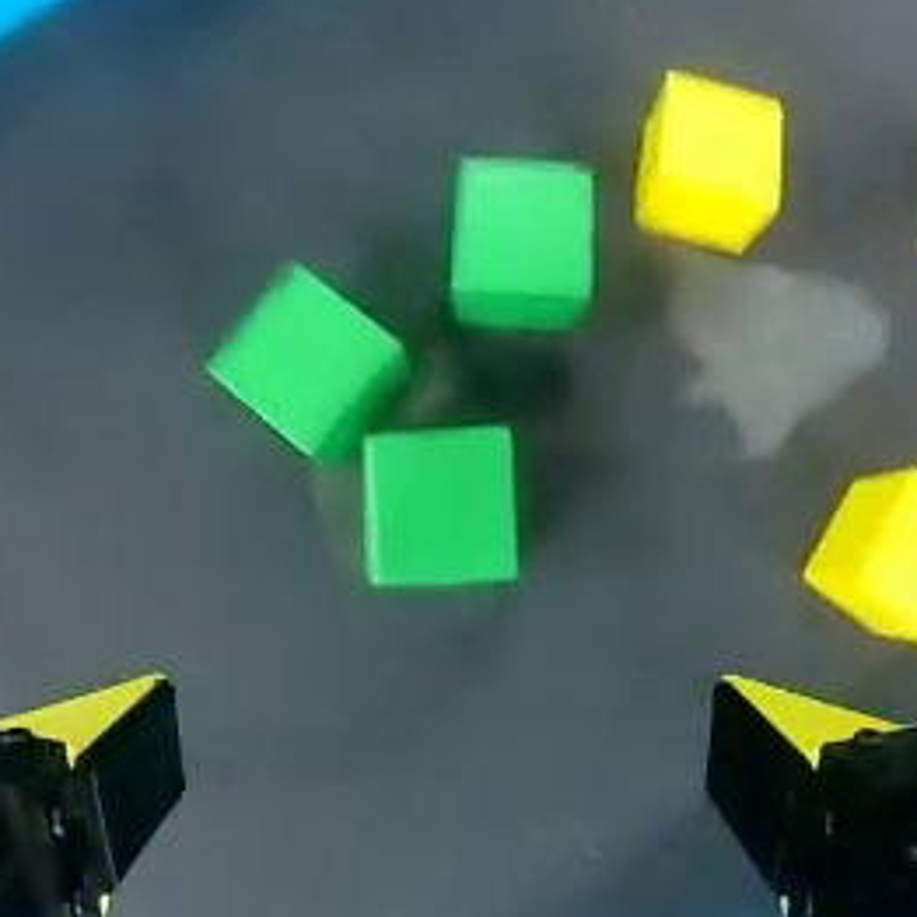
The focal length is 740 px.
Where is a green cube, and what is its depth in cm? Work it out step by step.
Location: (313, 365)
Edge pixels: (268, 421), (358, 309)
Apparent size = sqrt((358 - 268)^2 + (421 - 309)^2) = 144 px
Actual size: about 2.9 cm
Depth = focal length * actual size / apparent size = 740 * 2.9 / 144 = 14.9 cm
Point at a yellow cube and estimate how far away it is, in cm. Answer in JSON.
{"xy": [708, 190], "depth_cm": 15.6}
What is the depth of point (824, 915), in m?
0.065
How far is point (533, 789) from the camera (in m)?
0.160
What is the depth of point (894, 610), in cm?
13.9
